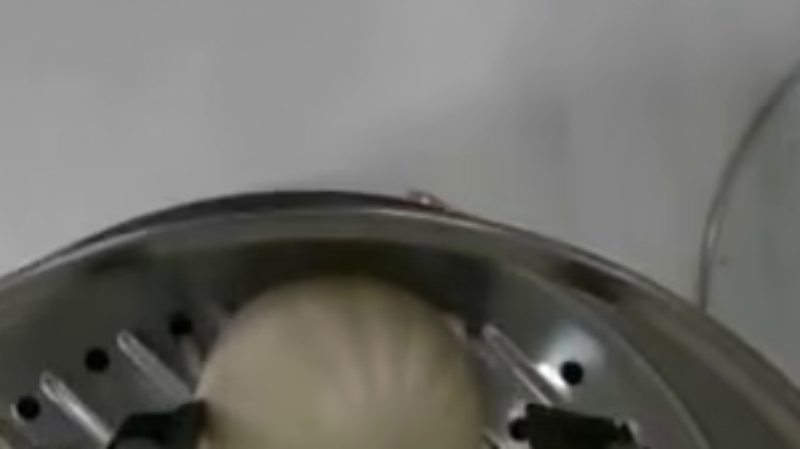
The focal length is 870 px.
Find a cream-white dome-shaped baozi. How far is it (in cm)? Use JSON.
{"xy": [341, 389], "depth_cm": 21.6}
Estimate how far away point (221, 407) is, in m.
0.24
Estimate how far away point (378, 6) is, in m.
0.39
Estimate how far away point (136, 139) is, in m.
0.38
